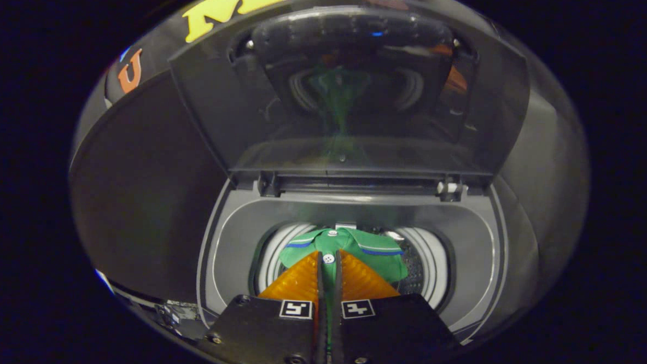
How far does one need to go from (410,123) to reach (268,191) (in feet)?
0.569

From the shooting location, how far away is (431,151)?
0.152 m

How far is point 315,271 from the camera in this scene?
0.109m

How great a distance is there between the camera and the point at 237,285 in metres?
0.166

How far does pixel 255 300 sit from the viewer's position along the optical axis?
0.212 feet

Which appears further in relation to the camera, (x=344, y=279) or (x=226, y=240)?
(x=226, y=240)

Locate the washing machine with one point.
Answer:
[217, 257]

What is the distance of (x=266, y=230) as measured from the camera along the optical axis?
222 millimetres

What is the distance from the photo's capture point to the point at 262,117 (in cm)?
15.4

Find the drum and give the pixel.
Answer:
(433,268)

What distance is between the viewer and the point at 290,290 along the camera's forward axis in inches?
3.38

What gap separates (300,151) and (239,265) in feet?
0.602

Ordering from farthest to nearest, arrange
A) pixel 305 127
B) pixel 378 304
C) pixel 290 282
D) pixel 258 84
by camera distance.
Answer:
1. pixel 305 127
2. pixel 258 84
3. pixel 290 282
4. pixel 378 304

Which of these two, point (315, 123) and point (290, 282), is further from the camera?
point (315, 123)

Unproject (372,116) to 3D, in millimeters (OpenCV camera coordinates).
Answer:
(42, -66, 140)

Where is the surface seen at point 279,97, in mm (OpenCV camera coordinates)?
(-40, -85, 136)

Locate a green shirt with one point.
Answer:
(359,246)

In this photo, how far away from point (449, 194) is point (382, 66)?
0.159 meters

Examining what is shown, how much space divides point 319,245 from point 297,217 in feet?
0.243

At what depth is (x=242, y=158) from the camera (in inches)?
7.86
